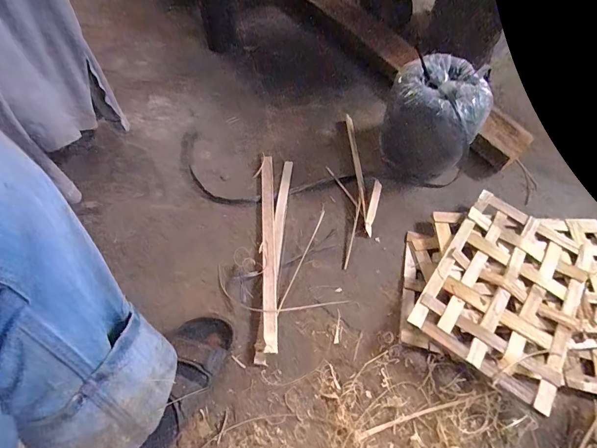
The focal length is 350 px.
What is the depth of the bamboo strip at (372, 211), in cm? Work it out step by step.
Edge pixels: (378, 180), (367, 234)
Physical span ≈ 11.3 cm
Span in pixels = √((378 - 367)² + (234 - 180)²) = 55 px
Depth = focal length · physical span / span in pixels = 350 · 11.3 / 55 = 71.9 cm
